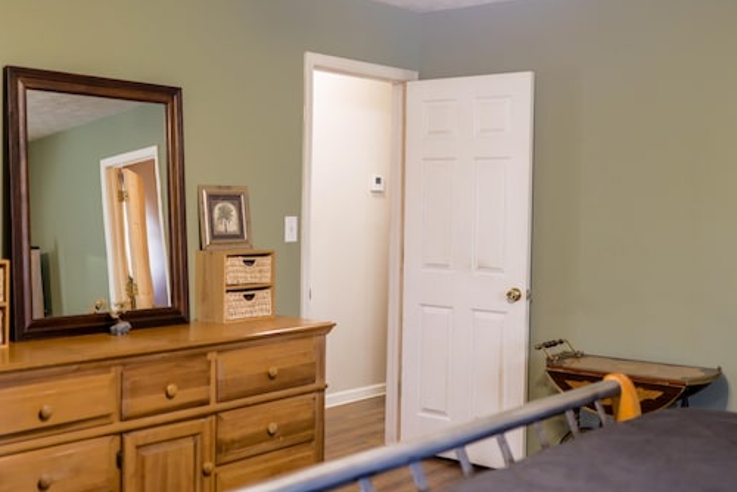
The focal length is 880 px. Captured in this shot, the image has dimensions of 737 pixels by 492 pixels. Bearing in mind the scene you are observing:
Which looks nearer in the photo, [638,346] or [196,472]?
[196,472]

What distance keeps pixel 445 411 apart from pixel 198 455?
67.3 inches

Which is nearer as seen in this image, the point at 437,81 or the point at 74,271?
the point at 74,271

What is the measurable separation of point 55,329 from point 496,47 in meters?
2.61

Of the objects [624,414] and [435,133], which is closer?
[624,414]

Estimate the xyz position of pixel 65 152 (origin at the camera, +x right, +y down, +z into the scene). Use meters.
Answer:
(-1.08, -0.33, 3.13)

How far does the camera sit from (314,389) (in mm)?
3569

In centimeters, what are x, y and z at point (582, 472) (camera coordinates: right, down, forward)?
(42, 44, 175)

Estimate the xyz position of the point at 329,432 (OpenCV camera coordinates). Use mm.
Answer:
(-224, 1065, 5065)

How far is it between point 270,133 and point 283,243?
0.51m

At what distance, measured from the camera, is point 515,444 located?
4.40 m

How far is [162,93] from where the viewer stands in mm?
3491

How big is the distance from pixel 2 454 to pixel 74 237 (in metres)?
0.88

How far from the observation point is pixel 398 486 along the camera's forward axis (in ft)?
13.4

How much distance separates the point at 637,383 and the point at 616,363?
287 mm

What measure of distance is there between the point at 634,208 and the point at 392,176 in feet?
4.31

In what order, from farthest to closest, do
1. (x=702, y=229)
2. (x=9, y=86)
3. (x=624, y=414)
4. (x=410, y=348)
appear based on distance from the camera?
(x=410, y=348)
(x=702, y=229)
(x=9, y=86)
(x=624, y=414)

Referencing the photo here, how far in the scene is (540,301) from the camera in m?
4.40

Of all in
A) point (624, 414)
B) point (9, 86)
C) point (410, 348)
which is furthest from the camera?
point (410, 348)

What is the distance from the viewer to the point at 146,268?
3419 millimetres

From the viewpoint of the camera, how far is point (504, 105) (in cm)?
433

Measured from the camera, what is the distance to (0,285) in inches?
112

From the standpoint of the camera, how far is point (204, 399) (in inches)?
124
